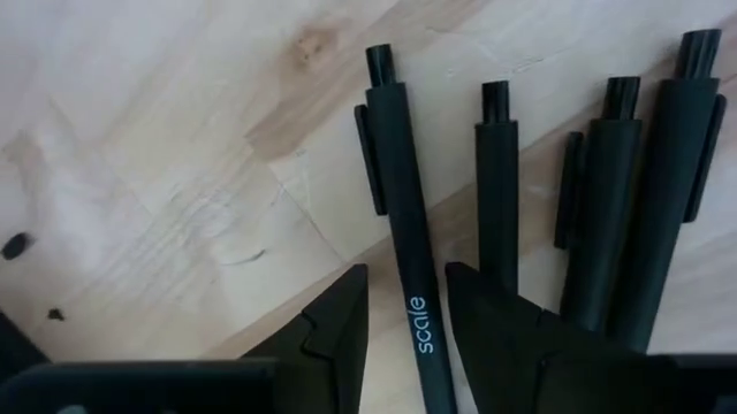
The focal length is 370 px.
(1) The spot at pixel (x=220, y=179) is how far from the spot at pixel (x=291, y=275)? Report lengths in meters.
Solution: 0.03m
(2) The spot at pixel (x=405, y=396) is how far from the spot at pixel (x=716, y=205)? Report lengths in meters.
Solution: 0.10m
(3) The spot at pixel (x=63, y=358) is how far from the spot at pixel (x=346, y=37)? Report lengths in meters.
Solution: 0.15m
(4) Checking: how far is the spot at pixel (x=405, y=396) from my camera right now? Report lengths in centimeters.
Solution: 12cm
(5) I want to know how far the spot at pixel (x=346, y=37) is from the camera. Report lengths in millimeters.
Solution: 90mm
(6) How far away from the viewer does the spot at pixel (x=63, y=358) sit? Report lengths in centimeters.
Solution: 14cm
